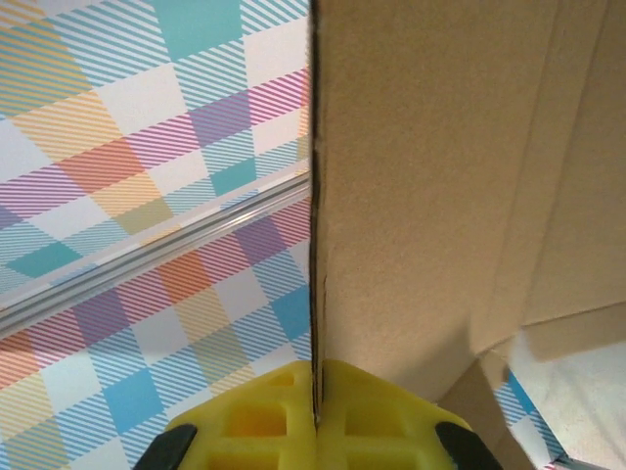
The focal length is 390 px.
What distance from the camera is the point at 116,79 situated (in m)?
0.413

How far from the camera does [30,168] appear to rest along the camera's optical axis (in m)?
0.458

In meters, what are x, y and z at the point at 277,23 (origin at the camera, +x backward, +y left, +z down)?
(-0.454, 0.037, -0.252)

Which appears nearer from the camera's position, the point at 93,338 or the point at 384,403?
the point at 384,403

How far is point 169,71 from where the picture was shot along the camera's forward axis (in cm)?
43.8

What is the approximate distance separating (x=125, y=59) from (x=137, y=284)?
1.647 ft

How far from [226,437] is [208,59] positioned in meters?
0.469

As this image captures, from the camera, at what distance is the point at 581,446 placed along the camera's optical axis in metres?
0.625

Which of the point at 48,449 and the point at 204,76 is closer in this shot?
the point at 204,76

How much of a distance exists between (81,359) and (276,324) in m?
0.375

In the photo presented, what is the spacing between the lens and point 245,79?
51.1 cm

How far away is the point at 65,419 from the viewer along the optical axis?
0.693 m

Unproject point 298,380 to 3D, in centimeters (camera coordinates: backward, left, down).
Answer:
(-8.0, 0.2, 3.0)

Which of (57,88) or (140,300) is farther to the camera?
(140,300)

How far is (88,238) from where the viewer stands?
65.0 cm

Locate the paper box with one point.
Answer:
[421,196]

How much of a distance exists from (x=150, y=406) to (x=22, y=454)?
0.726 ft

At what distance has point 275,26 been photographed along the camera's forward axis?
456 mm
